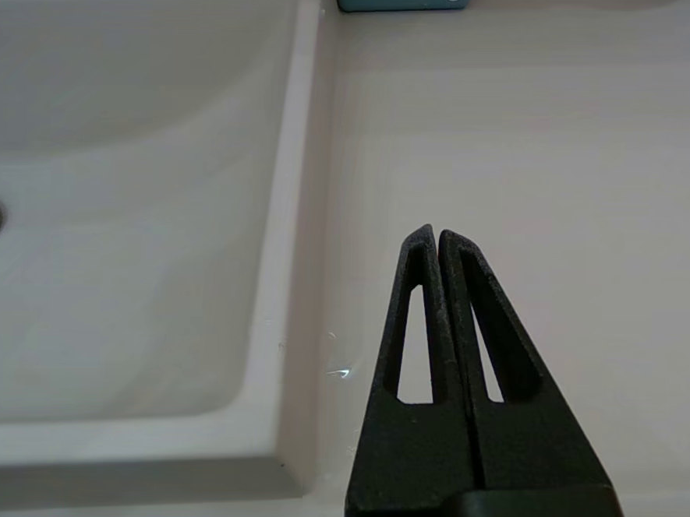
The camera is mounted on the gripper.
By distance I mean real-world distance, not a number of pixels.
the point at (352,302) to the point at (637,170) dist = 21.0 centimetres
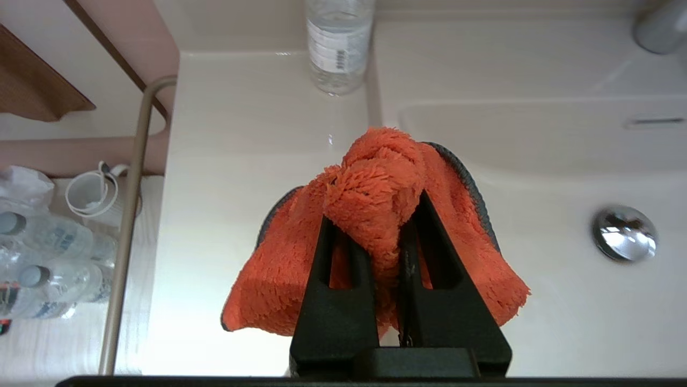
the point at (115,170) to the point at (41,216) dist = 18.3 centimetres
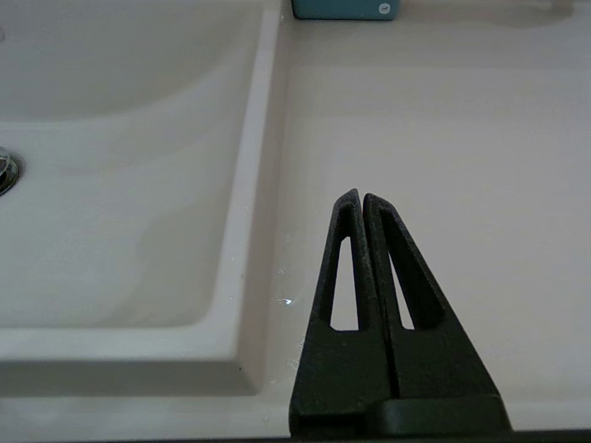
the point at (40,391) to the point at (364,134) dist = 28.3 centimetres
